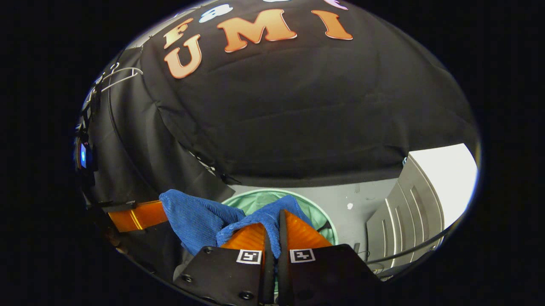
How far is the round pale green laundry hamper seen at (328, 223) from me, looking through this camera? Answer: 12.4 inches
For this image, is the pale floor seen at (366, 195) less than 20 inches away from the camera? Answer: Nope
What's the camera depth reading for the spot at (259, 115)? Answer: 30.0 inches
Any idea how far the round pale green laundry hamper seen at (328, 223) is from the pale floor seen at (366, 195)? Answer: 33.3 inches
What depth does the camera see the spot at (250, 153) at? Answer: 38.0 inches
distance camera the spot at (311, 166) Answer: 40.5 inches
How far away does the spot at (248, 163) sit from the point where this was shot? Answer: 40.7 inches
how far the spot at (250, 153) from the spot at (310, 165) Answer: 18.1 inches
